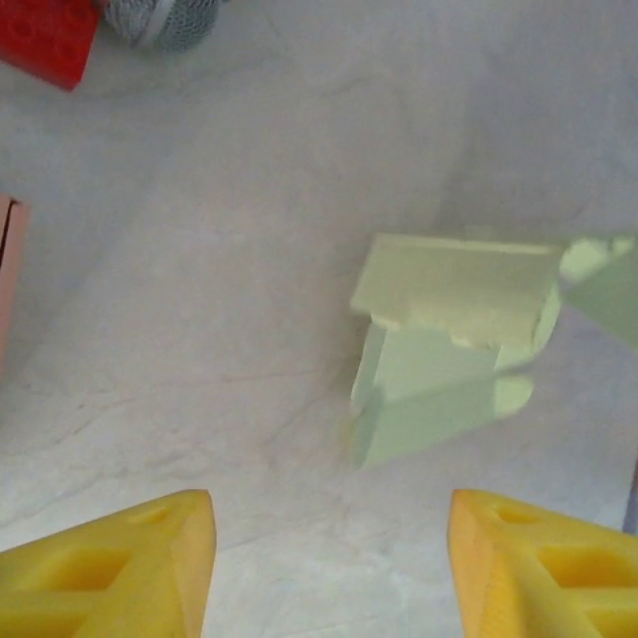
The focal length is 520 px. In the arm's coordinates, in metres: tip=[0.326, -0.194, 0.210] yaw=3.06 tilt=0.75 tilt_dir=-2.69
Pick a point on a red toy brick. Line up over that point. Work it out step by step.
Red toy brick: pixel (40, 36)
Spot straight below the gripper: (70, 366)
Error right in the picture ≈ -0.010 m
Error up in the picture ≈ 0.135 m
Picture right, in the arm's axes = (cos(yaw), sin(yaw)) = (cos(3.06), sin(3.06)) = (-0.997, 0.082)
Picture up, in the arm's axes = (-sin(yaw), cos(yaw)) = (-0.082, -0.997)
Move = error right × picture right + error up × picture up = -0.010 × (-0.997, 0.082) + 0.135 × (-0.082, -0.997) = (-0.001, -0.135) m
Target = tip + move = (0.326, -0.194) + (-0.001, -0.135) = (0.325, -0.329) m
Distance to move = √((-0.001)² + (-0.135)²) = 0.135 m
Lined up before the move (within 0.02 m)? 0.135 ≥ 0.02, so no
